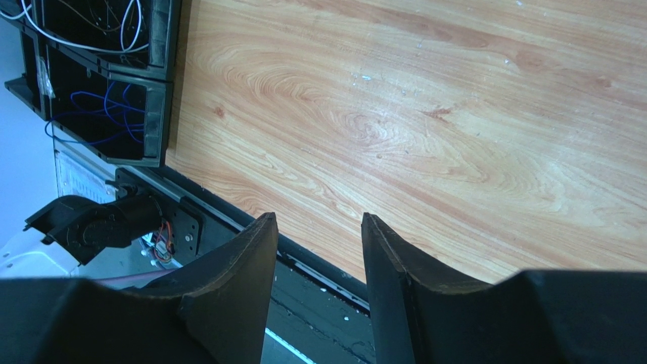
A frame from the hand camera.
> Relative to the camera, is the black rail at x=319, y=265 farther off than point x=638, y=214?
Options: No | Yes
Yes
> Relative to the camera, is point x=621, y=200 farther off than point x=172, y=48?
Options: Yes | No
No
> Relative to the camera, is point x=279, y=344 farther off than point x=597, y=189?
Options: No | Yes
Yes
> Relative to the camera, is point x=227, y=84 farther off than point x=593, y=171?
Options: No | Yes
Yes
> Please estimate how far the black rail at x=319, y=265 lies from point x=279, y=344.
Options: 0.155 m | 0.083 m
0.155 m
